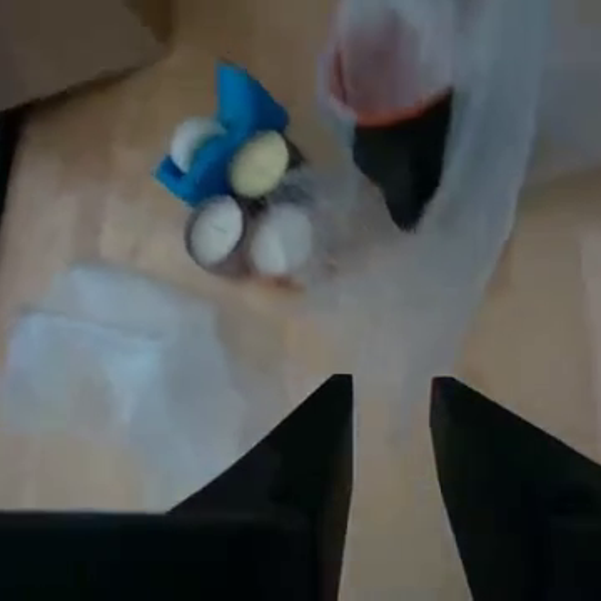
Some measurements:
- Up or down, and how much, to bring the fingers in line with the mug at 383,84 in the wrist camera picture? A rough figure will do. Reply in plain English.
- Shift 7 cm up to line up.
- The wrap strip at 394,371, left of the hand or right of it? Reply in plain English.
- I'm going with right.
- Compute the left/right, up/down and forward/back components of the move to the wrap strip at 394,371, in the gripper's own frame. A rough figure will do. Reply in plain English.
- Move 3 cm right, 12 cm down and 24 cm forward.
